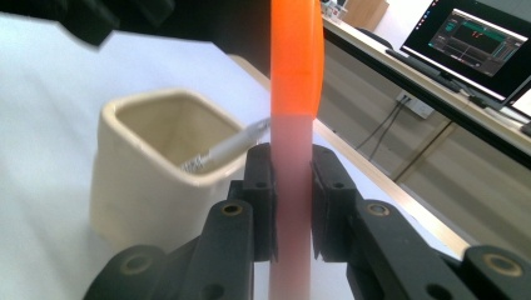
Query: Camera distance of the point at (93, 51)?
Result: 397 millimeters.
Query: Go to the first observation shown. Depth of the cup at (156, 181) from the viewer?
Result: 137 millimeters.
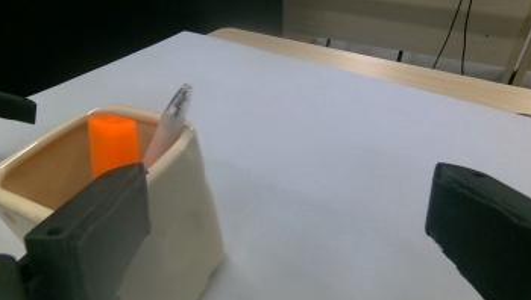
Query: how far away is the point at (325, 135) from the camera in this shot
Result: 328 millimeters.
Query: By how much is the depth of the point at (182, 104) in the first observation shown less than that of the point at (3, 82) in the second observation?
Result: 499 millimeters.
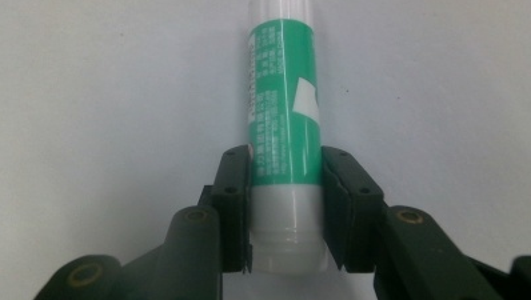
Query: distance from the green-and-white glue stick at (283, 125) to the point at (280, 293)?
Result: 67 millimeters.
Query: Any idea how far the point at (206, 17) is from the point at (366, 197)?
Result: 103 millimeters.
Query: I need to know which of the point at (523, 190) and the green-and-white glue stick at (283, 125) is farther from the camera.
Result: The point at (523, 190).
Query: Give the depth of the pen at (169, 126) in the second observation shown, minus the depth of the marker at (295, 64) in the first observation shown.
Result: 72 millimeters.
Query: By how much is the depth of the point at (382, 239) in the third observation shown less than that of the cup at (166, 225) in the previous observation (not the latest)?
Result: 88 millimeters.
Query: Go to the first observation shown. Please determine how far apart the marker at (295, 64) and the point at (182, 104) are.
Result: 138 millimeters.
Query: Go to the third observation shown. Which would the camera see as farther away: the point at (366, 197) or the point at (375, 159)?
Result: The point at (375, 159).
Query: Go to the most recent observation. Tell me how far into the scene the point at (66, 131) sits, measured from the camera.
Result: 113 millimeters.
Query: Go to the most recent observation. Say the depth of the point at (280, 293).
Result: 107 millimeters.
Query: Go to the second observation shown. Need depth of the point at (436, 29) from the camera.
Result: 1302 millimeters.
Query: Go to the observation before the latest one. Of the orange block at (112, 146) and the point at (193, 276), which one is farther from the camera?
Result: The point at (193, 276).
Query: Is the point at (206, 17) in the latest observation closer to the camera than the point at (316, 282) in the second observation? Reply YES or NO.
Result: YES.
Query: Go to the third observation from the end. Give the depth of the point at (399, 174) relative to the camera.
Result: 1464 millimeters.
